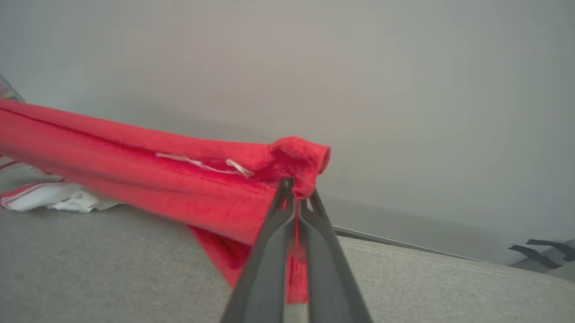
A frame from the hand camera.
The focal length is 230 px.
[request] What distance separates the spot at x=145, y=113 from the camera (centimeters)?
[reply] 36.0 centimeters.
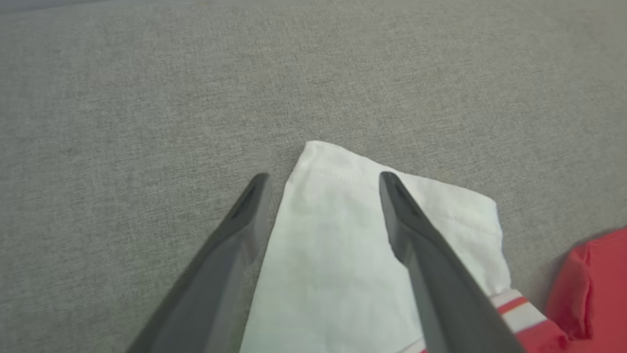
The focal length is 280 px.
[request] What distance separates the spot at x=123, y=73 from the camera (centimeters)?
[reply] 15.1 centimeters.
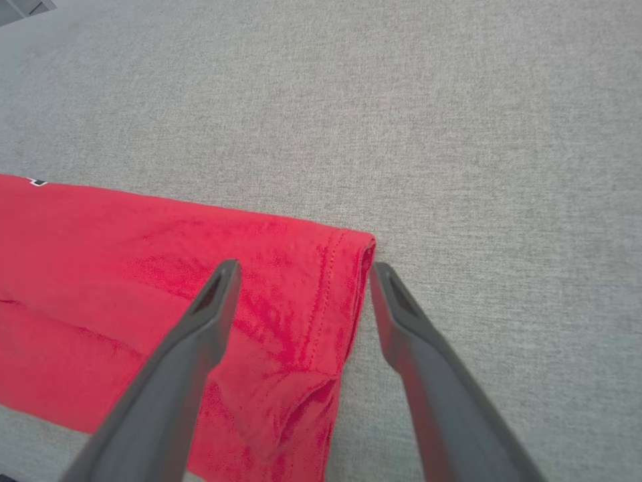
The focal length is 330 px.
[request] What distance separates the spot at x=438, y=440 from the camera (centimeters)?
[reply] 6.4 centimeters.
